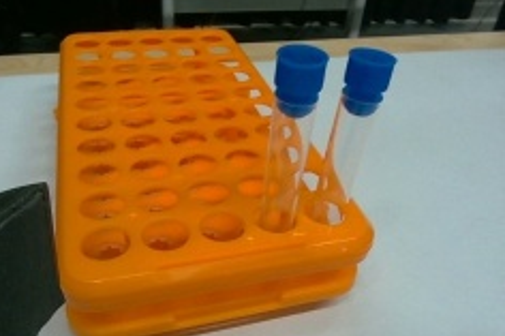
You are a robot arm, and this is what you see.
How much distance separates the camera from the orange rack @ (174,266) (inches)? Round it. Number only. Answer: 7
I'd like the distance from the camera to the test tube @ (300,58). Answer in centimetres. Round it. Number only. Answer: 14
